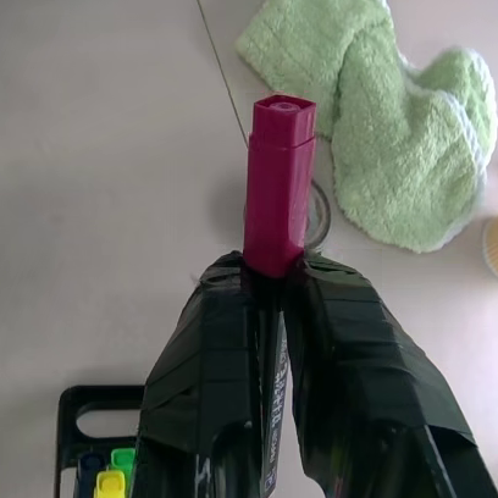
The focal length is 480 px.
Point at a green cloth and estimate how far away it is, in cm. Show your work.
Position in the image: (411, 132)
Opposite edges: (267, 0), (479, 197)
Size in the image = sqrt((479 - 267)^2 + (197 - 0)^2) = 289 px
Physical size: about 19.4 cm
Depth = focal length * physical size / size in the image = 480 * 19.4 / 289 = 32.2 cm
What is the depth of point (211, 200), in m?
0.29
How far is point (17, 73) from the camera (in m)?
0.26
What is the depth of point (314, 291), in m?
0.08
